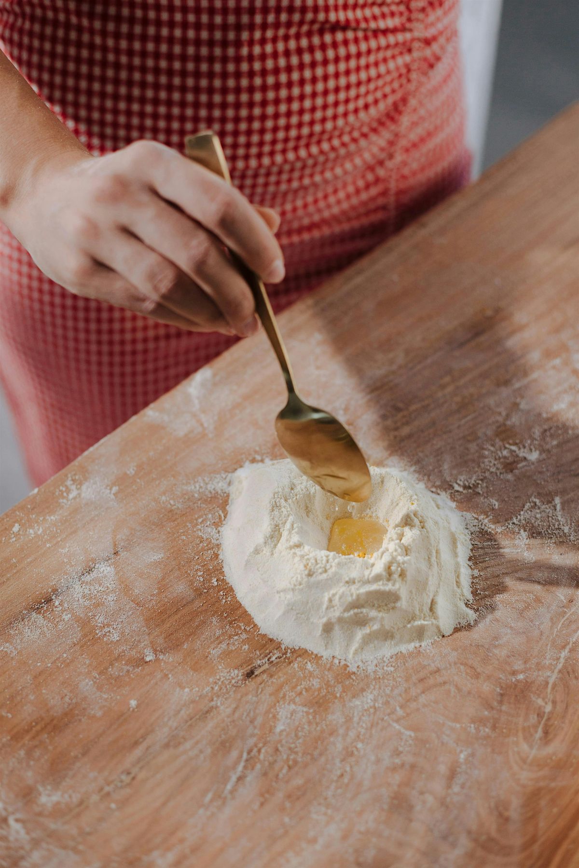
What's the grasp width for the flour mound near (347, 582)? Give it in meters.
I'd estimate 0.106m.
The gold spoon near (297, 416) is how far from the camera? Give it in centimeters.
49.6cm, roughly.
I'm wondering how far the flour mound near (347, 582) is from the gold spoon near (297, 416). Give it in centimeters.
approx 7.7cm
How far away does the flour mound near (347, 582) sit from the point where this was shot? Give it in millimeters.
The flour mound near (347, 582) sits about 465mm away.
